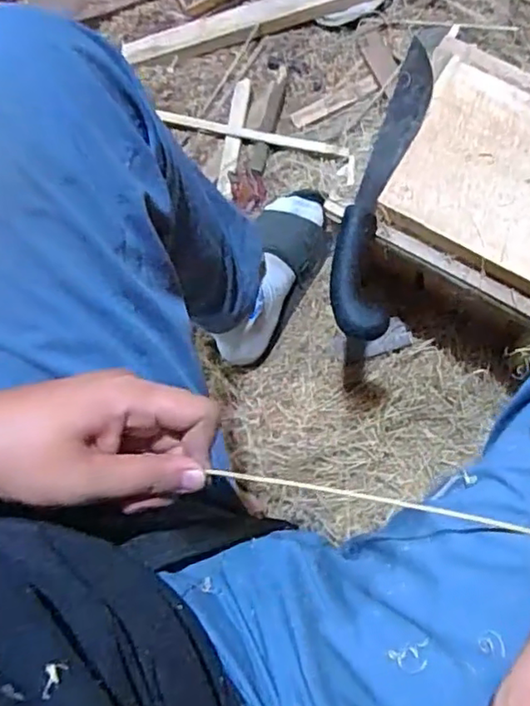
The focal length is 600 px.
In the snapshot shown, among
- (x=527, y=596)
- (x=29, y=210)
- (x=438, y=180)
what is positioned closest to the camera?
(x=527, y=596)

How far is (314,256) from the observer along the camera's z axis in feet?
2.878

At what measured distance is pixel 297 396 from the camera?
842mm

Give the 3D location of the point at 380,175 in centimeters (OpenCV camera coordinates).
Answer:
(12.9, -19.0, 61.1)

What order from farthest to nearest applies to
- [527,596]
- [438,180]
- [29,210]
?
1. [438,180]
2. [29,210]
3. [527,596]

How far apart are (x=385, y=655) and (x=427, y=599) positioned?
0.037 m

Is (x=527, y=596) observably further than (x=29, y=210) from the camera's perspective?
No

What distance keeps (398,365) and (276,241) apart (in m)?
0.258

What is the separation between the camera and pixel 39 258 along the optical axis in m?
0.419

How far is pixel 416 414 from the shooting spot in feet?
2.558

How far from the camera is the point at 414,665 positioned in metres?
0.314

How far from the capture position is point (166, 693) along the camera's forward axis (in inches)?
11.57

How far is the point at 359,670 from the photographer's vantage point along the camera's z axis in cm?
33.3

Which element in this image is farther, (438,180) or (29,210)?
(438,180)

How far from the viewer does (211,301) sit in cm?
69.1

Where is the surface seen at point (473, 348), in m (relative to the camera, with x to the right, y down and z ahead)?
(0.283, -0.007, 0.747)

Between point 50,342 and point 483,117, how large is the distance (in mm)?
467

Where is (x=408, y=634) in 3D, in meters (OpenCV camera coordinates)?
(0.082, 0.152, 0.322)

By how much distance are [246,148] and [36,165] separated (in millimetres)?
605

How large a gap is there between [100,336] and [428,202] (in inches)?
13.51

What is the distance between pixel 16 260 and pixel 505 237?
16.43 inches

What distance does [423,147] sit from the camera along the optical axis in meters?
0.603
